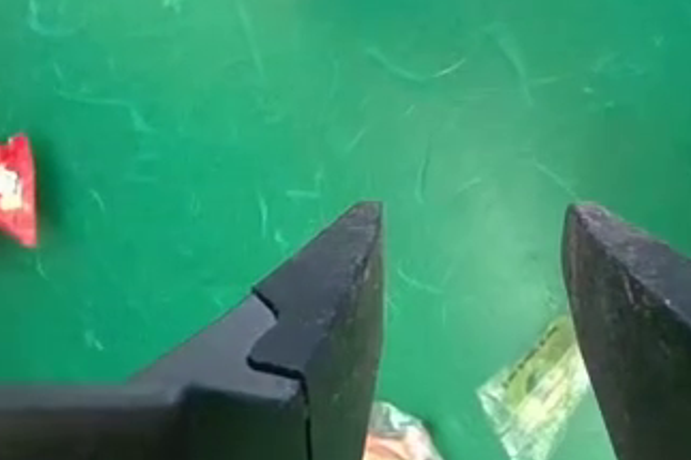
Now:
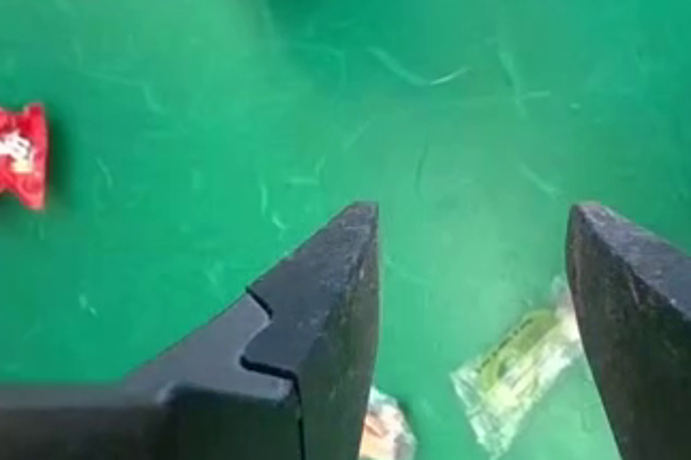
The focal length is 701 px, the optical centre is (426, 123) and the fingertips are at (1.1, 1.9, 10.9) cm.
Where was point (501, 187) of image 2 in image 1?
[513, 184]
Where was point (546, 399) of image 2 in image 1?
[579, 412]
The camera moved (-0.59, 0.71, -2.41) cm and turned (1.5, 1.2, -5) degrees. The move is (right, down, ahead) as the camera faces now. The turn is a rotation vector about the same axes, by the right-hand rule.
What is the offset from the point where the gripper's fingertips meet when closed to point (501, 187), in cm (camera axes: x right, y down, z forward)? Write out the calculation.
Same point in image 1: (513, 184)
Lens distortion: small
Without the rotation = (513, 184) rotated by (-1.5, -1.2, 5) degrees = (492, 209)
Disparity in y = 209 - 187 = 22 px
Pixels from centre = 209 - 123 = 86 px
Depth = (focal length * move down - pixels from centre * move ahead) / disparity = (701 * 0.71 - 86 * (-2.41)) / 22 = (497.71 - (-207.26)) / 22 = 704.97 / 22 = 32.0 cm
Right of the camera = (x - centre x) * depth / focal length = (501 - 426) * 32.0 / 701 = 3.4 cm
Down from the camera = (y - centre y) * depth / focal length = (187 - 123) * 32.0 / 701 = 2.9 cm
From the fingertips = (right, down, depth) - fingertips = (3.4, 2.9, 32.0) - (1.1, 1.9, 10.9) = (2.3, 1.0, 21.1) cm
Between the fingers? no
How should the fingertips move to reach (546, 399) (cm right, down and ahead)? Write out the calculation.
Same point in image 1: (579, 412)
Lens distortion: small
Without the rotation = (579, 412) rotated by (-1.5, -1.2, 5) degrees = (539, 444)
Disparity in y = 444 - 399 = 45 px
Pixels from centre = 444 - 123 = 321 px
Depth = (focal length * move down - pixels from centre * move ahead) / disparity = (701 * 0.71 - 321 * (-2.41)) / 45 = (497.71 - (-773.61)) / 45 = 1271.32 / 45 = 28.3 cm
Right of the camera = (x - centre x) * depth / focal length = (546 - 426) * 28.3 / 701 = 4.8 cm
Down from the camera = (y - centre y) * depth / focal length = (399 - 123) * 28.3 / 701 = 11.1 cm
From the fingertips = (right, down, depth) - fingertips = (4.8, 11.1, 28.3) - (1.1, 1.9, 10.9) = (3.7, 9.2, 17.4) cm
Between the fingers? no
